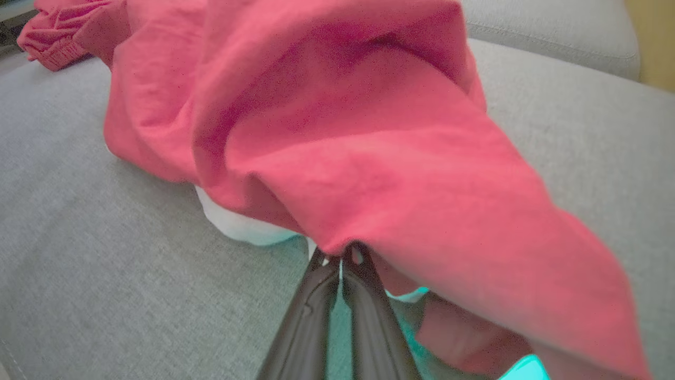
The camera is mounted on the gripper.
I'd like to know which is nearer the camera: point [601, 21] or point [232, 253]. point [232, 253]
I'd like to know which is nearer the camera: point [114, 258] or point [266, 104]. point [266, 104]
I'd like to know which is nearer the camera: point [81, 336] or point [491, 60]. point [81, 336]
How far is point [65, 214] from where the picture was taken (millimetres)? 162
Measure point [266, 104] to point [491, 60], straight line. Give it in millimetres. 236
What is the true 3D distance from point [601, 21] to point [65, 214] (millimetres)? 724
